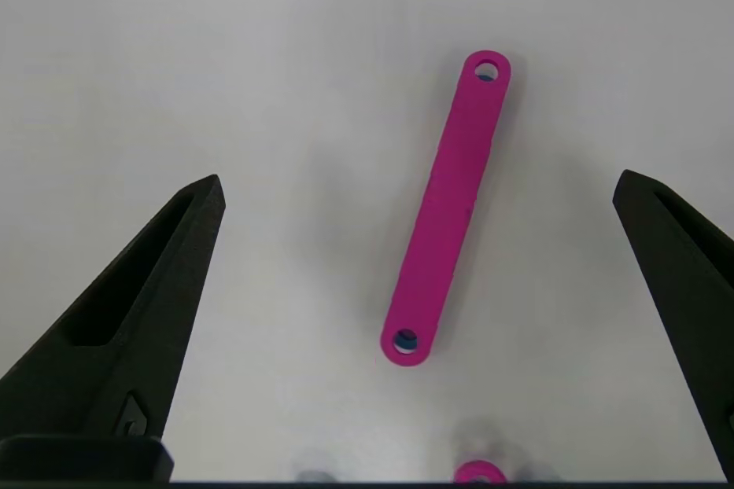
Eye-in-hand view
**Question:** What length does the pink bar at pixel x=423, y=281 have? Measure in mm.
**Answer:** The longest side of the pink bar at pixel x=423, y=281 is approximately 131 millimetres.

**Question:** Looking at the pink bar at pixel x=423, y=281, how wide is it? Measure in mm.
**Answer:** In reality, the pink bar at pixel x=423, y=281 is 20 millimetres wide.

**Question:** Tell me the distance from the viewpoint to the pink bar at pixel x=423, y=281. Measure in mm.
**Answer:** The distance between the camera and the pink bar at pixel x=423, y=281 comes out to 198 millimetres.

